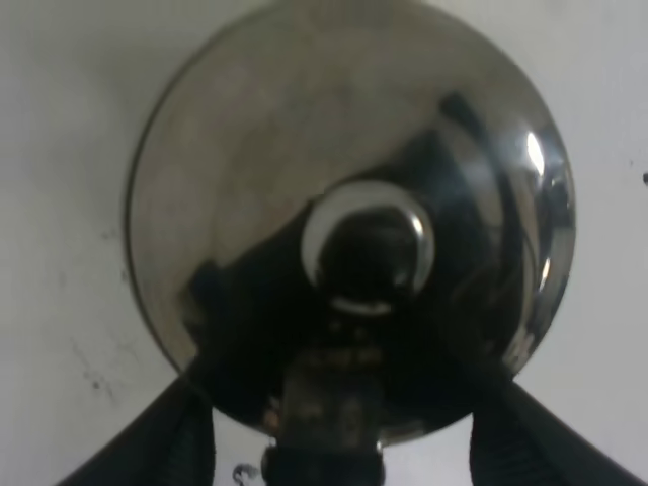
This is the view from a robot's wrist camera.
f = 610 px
**Question:** How far is it from the fingertips to the lid knob at pixel (367, 248)?
**Answer:** 4.3 centimeters

